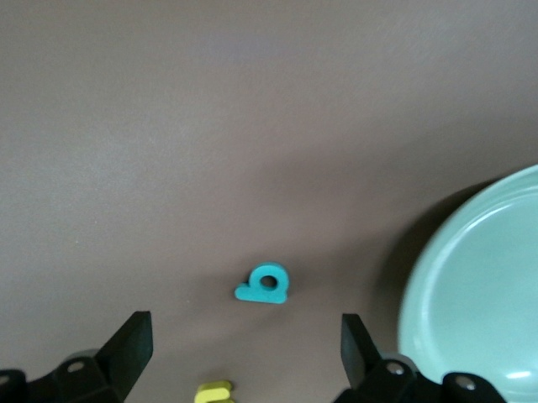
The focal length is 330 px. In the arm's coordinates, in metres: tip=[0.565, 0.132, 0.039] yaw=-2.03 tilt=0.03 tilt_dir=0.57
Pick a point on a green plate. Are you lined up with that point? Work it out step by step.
Green plate: pixel (469, 312)
Where the gripper would land: (254, 292)
Gap right in the picture: about 0.138 m
Gap up in the picture: about -0.017 m
Picture right, in the arm's axes = (cos(yaw), sin(yaw)) = (cos(-2.03), sin(-2.03)) = (-0.443, -0.896)
Picture up, in the arm's axes = (-sin(yaw), cos(yaw)) = (0.896, -0.443)
Move = gap right * picture right + gap up * picture up = 0.138 * (-0.443, -0.896) + (-0.017) * (0.896, -0.443) = (-0.076, -0.116) m
Goal = tip + move = (0.565, 0.132) + (-0.076, -0.116) = (0.489, 0.016) m
Length of the move = sqrt((-0.076)^2 + (-0.116)^2) = 0.139 m
Lined up (within 0.02 m)? 0.139 >= 0.02, so no
